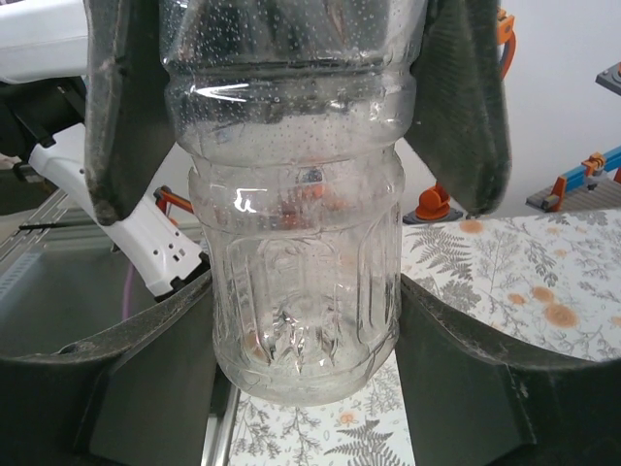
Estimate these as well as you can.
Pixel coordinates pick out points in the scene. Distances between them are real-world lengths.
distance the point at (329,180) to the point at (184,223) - 74.9 centimeters
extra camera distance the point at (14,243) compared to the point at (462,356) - 73.7 centimeters
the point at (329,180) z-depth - 9.1 centimeters
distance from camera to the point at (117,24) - 8.0 centimeters
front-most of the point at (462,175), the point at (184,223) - The point at (462,175)
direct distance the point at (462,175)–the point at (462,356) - 4.0 centimeters
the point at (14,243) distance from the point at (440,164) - 98.2 centimeters
